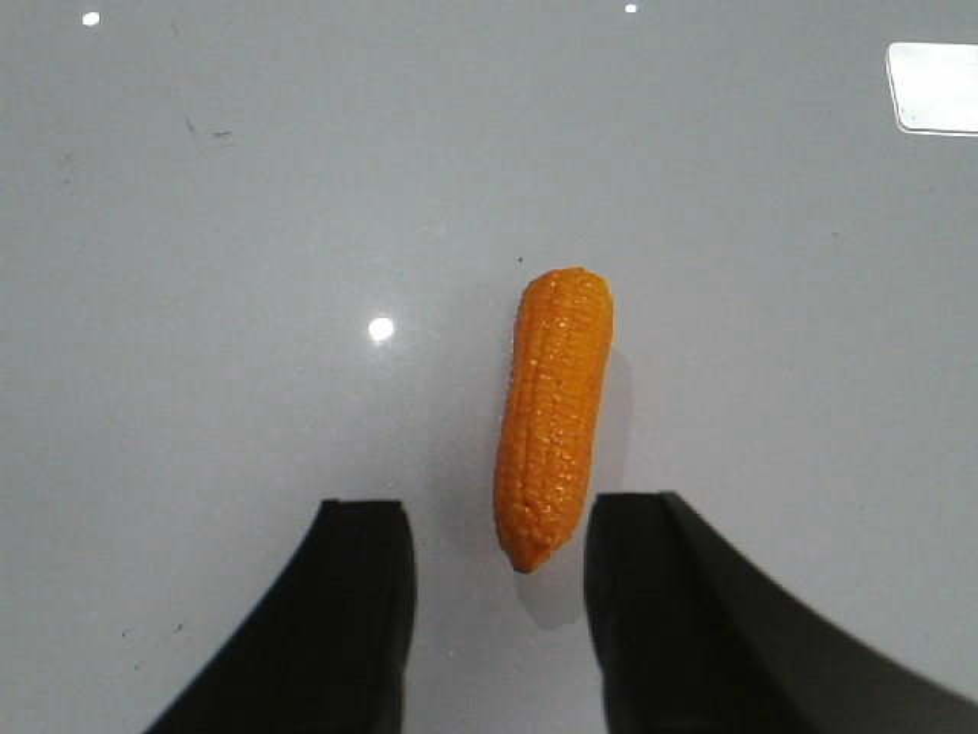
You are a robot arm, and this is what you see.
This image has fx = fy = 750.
[request] Before I pick it up, is the corn wider than 75 mm?
A. Yes
B. No
[reply] B. No
[request] Estimate depth: the corn.
A. 623 mm
B. 322 mm
[reply] B. 322 mm
[request] What's the biggest dimension of the corn?
A. 135 mm
B. 286 mm
[reply] A. 135 mm
